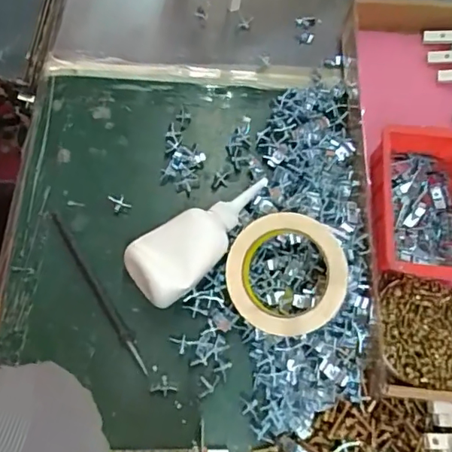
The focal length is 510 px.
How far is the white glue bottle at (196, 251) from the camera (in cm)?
50.5
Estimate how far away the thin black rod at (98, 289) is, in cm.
50.7
